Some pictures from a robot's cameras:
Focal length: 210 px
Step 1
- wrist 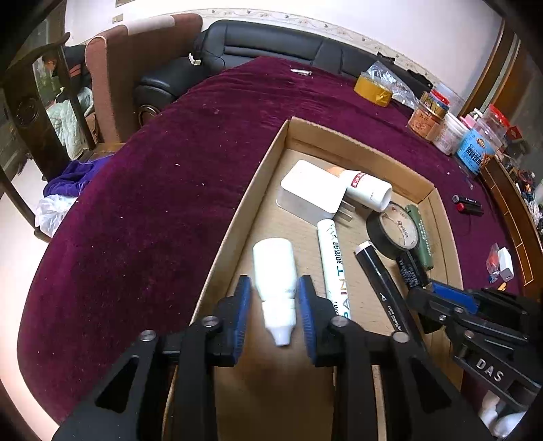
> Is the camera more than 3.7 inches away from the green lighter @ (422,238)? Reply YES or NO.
YES
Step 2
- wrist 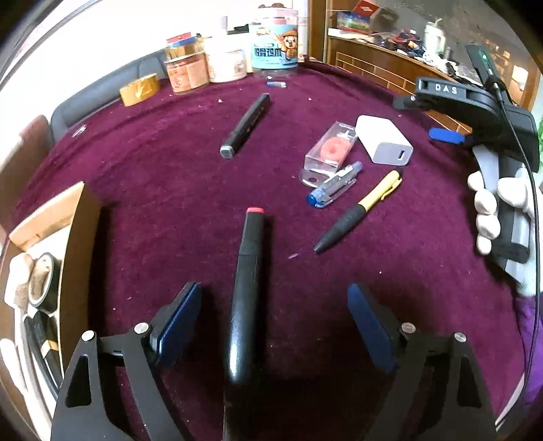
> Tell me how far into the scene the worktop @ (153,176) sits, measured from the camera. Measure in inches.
about 7.2 inches
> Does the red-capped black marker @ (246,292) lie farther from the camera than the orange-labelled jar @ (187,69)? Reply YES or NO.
NO
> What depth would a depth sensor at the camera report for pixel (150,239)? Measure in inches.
about 5.6 inches
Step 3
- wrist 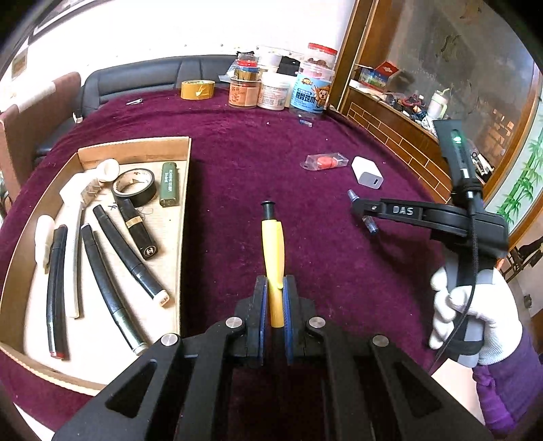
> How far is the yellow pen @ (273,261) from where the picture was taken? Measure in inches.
about 4.8 inches
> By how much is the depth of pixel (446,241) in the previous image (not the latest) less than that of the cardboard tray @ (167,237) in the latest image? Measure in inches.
2.1 inches
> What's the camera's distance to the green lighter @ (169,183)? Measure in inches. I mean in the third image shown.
about 8.7 inches
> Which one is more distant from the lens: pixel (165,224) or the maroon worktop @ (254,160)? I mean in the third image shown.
the maroon worktop @ (254,160)
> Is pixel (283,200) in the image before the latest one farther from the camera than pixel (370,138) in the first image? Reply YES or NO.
NO
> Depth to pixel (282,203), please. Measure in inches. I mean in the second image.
about 6.2 inches
